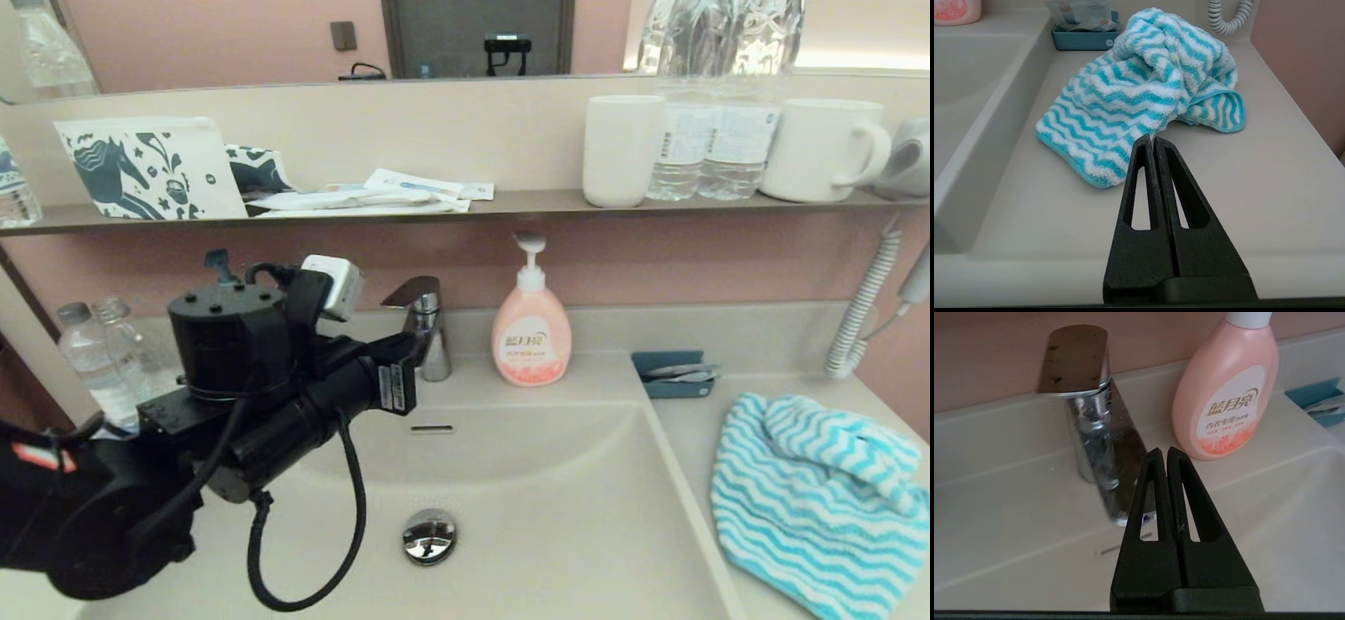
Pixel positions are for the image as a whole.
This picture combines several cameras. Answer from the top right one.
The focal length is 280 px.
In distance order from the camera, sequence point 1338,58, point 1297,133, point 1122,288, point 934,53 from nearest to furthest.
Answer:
point 1122,288 < point 1297,133 < point 934,53 < point 1338,58

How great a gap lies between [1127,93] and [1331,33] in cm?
44.2

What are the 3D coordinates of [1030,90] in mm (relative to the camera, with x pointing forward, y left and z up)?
(366, 146, 84)

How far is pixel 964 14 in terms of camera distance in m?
0.41

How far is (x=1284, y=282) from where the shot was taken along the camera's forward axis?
0.702ft

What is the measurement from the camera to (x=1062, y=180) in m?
0.28

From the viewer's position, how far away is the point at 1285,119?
358 millimetres

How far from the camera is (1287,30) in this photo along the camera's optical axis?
492 mm

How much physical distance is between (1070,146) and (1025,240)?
102 millimetres

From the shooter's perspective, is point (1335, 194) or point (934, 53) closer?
point (1335, 194)

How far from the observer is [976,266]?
21.2 centimetres

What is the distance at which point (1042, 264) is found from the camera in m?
0.21

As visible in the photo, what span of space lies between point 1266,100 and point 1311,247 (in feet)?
0.71

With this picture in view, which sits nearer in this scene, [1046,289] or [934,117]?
[1046,289]

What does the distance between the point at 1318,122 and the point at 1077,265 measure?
0.64 meters

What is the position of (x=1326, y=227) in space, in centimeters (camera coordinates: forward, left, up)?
(25.2, -17.0, -6.7)

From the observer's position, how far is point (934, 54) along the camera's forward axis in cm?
40.8
